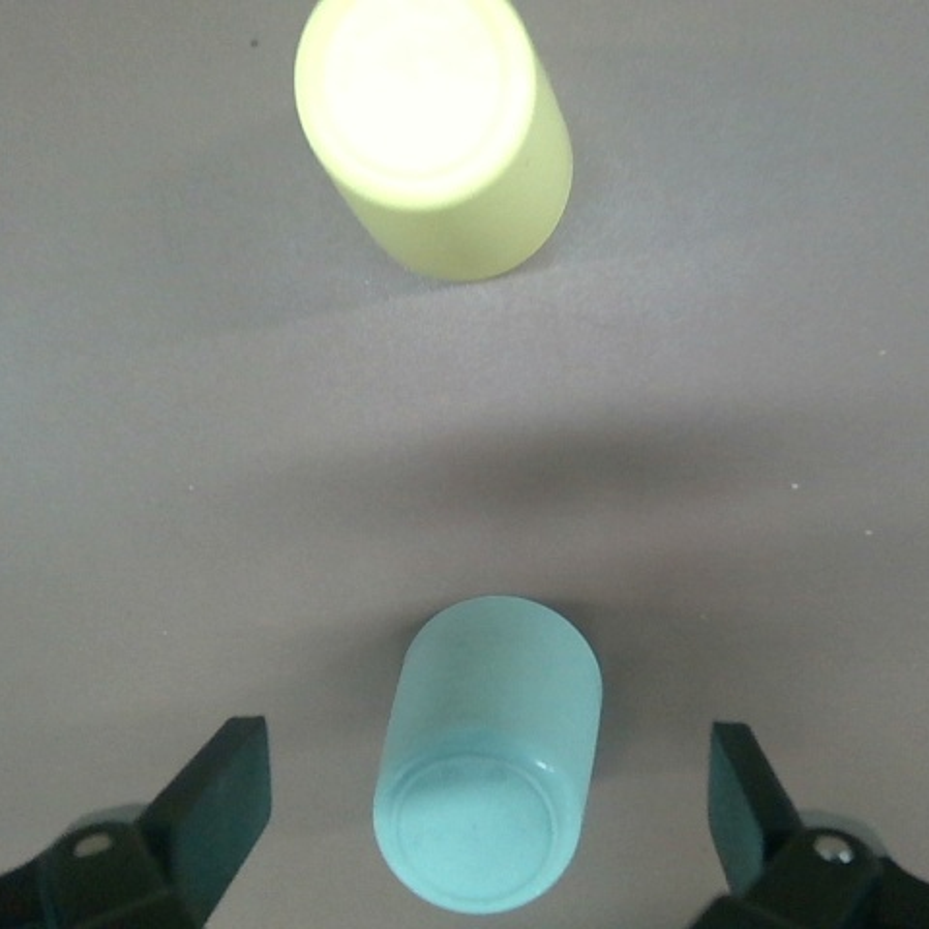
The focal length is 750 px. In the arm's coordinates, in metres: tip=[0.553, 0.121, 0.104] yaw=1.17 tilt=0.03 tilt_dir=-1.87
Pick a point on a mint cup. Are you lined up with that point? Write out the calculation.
Mint cup: pixel (488, 779)
Going straight down, the gripper lands at: (521, 606)
Gap right in the picture ≈ -0.005 m
Gap up in the picture ≈ -0.023 m
Picture right, in the arm's axes = (cos(yaw), sin(yaw)) = (cos(1.17), sin(1.17)) = (0.390, 0.921)
Picture up, in the arm's axes = (-sin(yaw), cos(yaw)) = (-0.921, 0.390)
Move = gap right · picture right + gap up · picture up = -0.005 · (0.390, 0.921) + (-0.023) · (-0.921, 0.390) = (0.019, -0.014) m
Target = tip + move = (0.553, 0.121) + (0.019, -0.014) = (0.572, 0.107) m
Length of the move = √(0.019² + (-0.014)²) = 0.024 m
Lined up (within 0.02 m)? 0.024 ≥ 0.02, so no
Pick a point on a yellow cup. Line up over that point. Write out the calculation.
Yellow cup: pixel (434, 134)
Going straight down, the gripper lands at: (521, 606)
Gap right in the picture ≈ -0.013 m
Gap up in the picture ≈ 0.134 m
Picture right, in the arm's axes = (cos(yaw), sin(yaw)) = (cos(1.17), sin(1.17)) = (0.390, 0.921)
Picture up, in the arm's axes = (-sin(yaw), cos(yaw)) = (-0.921, 0.390)
Move = gap right · picture right + gap up · picture up = -0.013 · (0.390, 0.921) + 0.134 · (-0.921, 0.390) = (-0.128, 0.040) m
Target = tip + move = (0.553, 0.121) + (-0.128, 0.040) = (0.425, 0.161) m
Length of the move = √((-0.128)² + 0.040²) = 0.134 m
Lined up before the move (within 0.02 m)? 0.134 ≥ 0.02, so no
